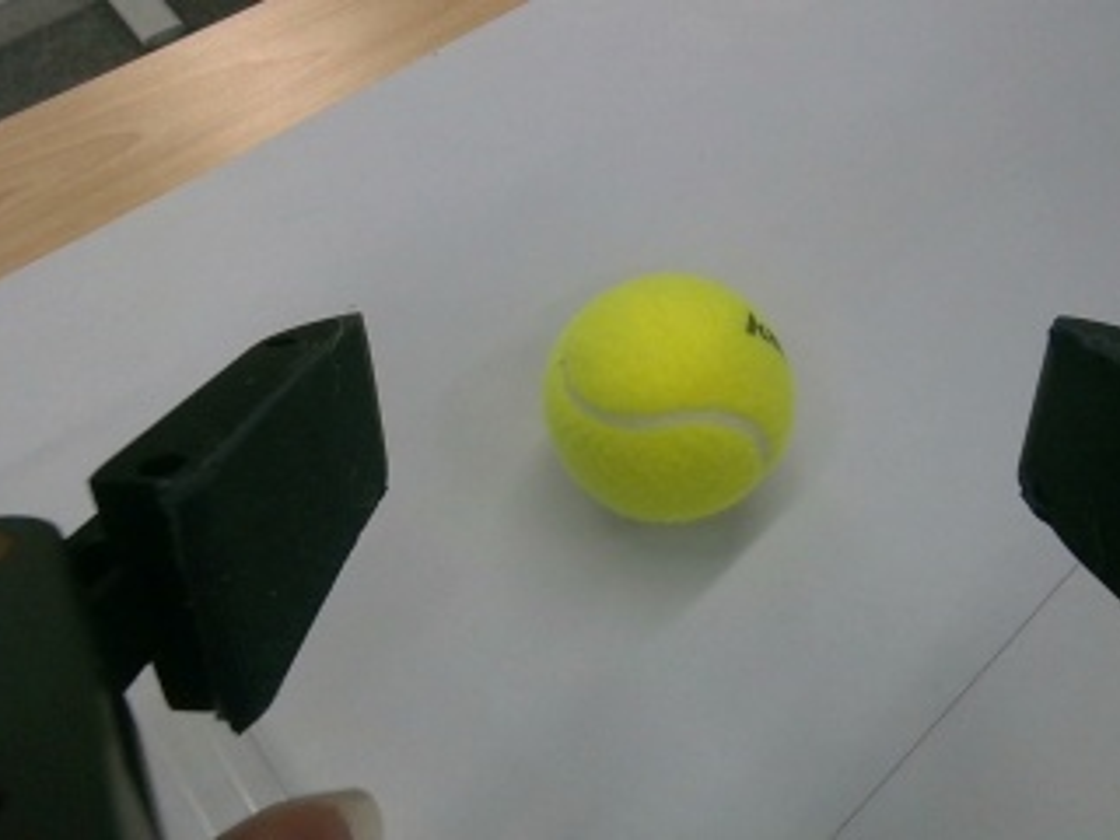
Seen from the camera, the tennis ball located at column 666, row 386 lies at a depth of 7 inches.
